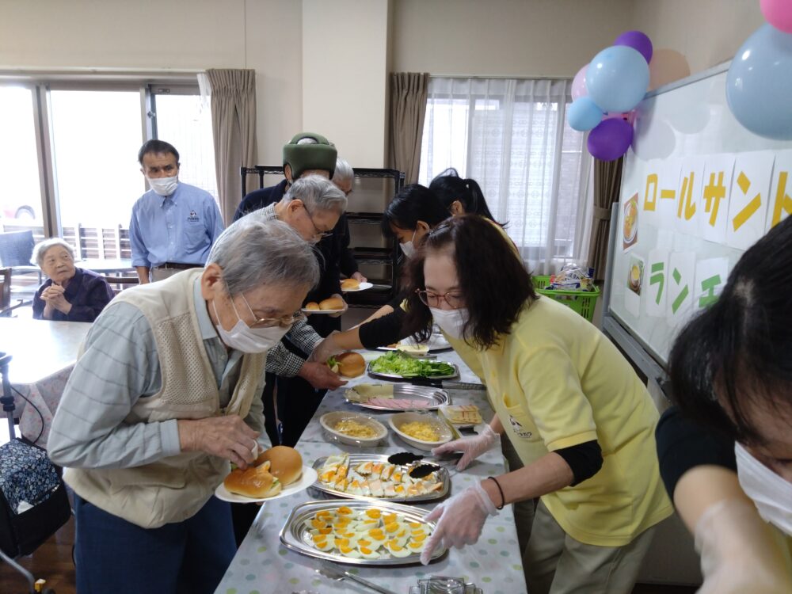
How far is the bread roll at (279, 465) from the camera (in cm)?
126.5
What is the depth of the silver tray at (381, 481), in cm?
133.0
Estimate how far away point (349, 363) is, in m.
2.051
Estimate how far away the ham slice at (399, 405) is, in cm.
193.9
